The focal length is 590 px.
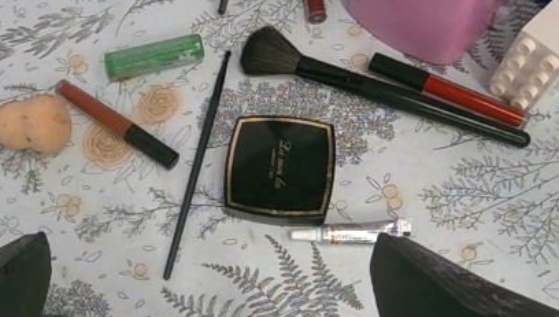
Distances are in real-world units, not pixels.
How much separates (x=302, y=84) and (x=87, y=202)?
16.5 cm

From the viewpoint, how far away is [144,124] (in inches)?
15.68

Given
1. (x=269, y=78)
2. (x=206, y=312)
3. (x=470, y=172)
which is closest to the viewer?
(x=206, y=312)

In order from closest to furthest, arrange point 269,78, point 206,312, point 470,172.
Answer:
point 206,312, point 470,172, point 269,78

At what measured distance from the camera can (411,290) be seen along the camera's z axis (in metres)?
0.12

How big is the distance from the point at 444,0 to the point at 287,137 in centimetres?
12.3

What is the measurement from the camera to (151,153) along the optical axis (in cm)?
37.9

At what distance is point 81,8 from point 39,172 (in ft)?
0.44

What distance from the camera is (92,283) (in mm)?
357

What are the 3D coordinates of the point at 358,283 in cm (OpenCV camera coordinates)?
(4.6, 7.4, 35.6)

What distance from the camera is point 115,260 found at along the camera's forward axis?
0.36m

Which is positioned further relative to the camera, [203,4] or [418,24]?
[203,4]

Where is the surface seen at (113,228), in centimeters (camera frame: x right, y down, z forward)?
(-10.8, 4.5, 37.0)

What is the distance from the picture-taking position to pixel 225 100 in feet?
1.33

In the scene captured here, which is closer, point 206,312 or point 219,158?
point 206,312

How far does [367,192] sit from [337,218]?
0.084ft

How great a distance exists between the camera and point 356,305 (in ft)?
1.15

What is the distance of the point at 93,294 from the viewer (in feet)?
1.16

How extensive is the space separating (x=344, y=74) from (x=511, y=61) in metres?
0.10

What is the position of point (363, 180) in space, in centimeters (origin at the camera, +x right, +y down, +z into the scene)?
(5.2, 1.4, 38.0)

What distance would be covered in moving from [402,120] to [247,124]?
10.2 centimetres

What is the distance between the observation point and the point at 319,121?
37.7cm

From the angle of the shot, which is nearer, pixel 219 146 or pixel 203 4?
pixel 219 146
